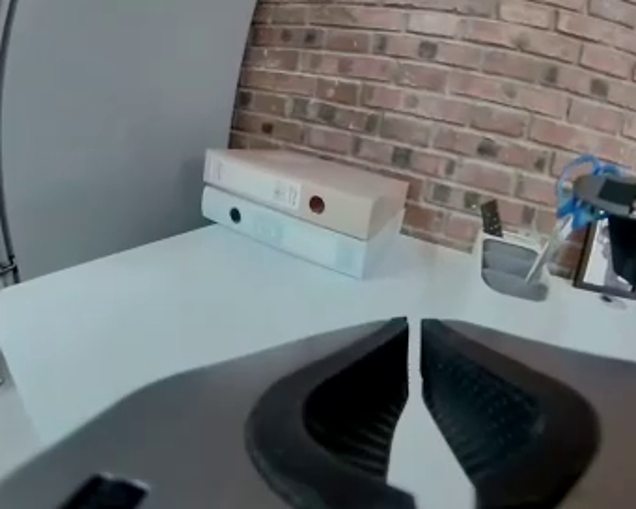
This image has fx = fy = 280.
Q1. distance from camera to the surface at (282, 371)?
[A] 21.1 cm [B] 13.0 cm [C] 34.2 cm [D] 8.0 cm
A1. D

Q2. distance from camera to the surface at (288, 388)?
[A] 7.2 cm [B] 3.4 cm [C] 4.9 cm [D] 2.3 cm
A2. A

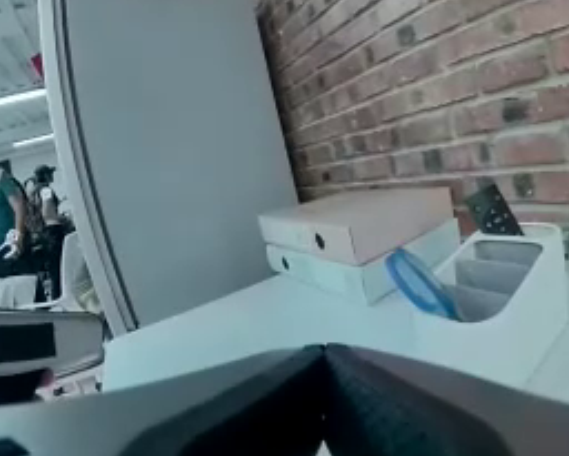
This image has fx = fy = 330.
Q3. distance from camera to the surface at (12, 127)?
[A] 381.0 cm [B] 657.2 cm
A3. A

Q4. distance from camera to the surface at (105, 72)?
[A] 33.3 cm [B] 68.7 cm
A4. B

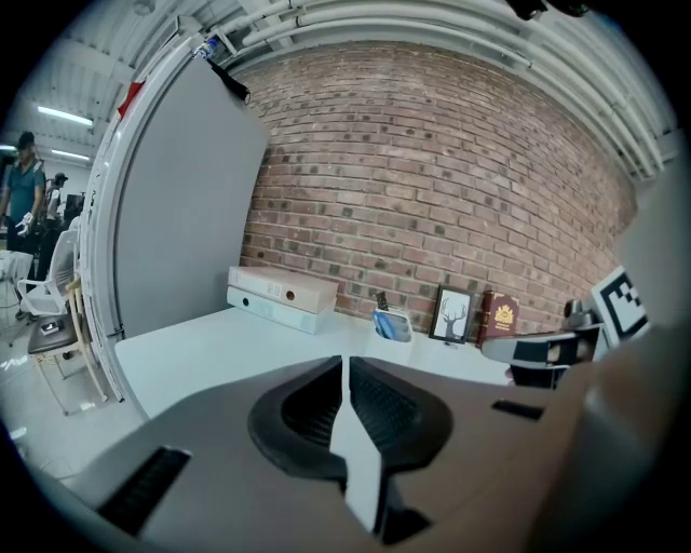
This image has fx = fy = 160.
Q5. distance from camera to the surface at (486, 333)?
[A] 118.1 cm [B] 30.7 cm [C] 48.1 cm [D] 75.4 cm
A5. C

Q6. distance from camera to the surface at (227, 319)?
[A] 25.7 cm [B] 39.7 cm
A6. B

